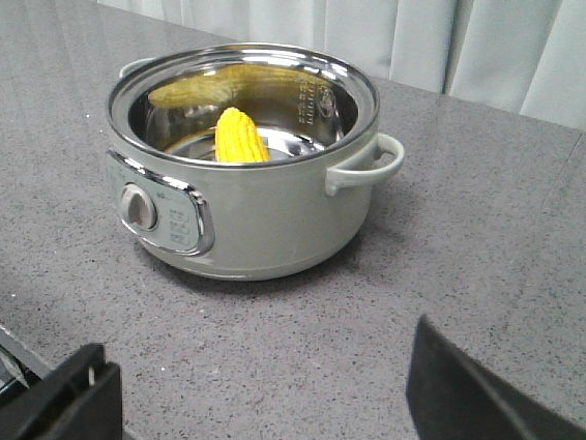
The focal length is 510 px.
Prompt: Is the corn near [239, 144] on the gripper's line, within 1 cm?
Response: no

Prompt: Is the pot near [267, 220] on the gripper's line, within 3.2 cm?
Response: no

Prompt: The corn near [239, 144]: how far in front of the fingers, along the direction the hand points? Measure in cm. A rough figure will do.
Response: 37

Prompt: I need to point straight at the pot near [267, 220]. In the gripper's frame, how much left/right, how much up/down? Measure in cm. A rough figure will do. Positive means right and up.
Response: (1, -6)

